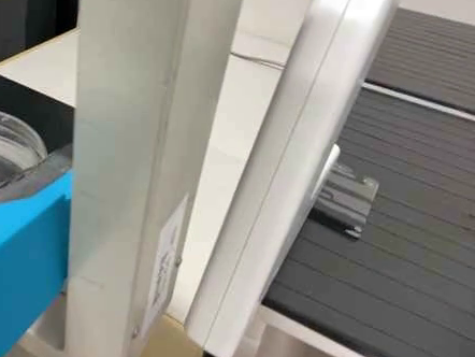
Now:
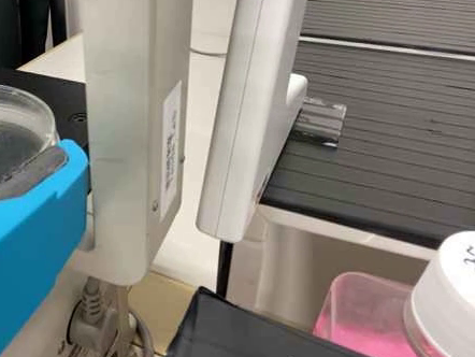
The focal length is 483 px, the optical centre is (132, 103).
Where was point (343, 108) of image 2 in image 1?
[375, 185]
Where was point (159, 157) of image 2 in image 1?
[148, 281]
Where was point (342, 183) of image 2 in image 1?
[357, 290]
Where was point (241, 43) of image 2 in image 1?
[267, 152]
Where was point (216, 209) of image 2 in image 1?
[209, 319]
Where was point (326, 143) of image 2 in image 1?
[347, 231]
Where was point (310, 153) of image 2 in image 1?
[327, 241]
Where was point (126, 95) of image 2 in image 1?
[116, 224]
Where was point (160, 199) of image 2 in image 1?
[144, 315]
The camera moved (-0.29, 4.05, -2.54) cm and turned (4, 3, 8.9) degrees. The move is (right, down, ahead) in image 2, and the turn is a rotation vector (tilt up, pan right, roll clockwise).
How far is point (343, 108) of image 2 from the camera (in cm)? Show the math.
In image 1: (375, 185)
Lens distortion: small
Corrected for the turn = (375, 185) rotated by (-4, -3, -8.9) degrees = (359, 181)
Disparity in y = 181 - 108 = 73 px
Pixels from centre = 181 - 103 = 78 px
Depth = (focal length * move down - pixels from centre * move ahead) / disparity = (483 * 4.05 - 78 * (-2.54)) / 73 = (1956.15 - (-198.12)) / 73 = 2154.27 / 73 = 29.5 cm
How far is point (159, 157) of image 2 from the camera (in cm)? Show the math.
In image 1: (148, 281)
Lens distortion: small
Corrected for the turn = (148, 281) rotated by (-4, -3, -8.9) degrees = (154, 317)
Disparity in y = 317 - 157 = 160 px
Pixels from centre = 317 - 103 = 214 px
Depth = (focal length * move down - pixels from centre * move ahead) / disparity = (483 * 4.05 - 214 * (-2.54)) / 160 = (1956.15 - (-543.56)) / 160 = 2499.71 / 160 = 15.6 cm
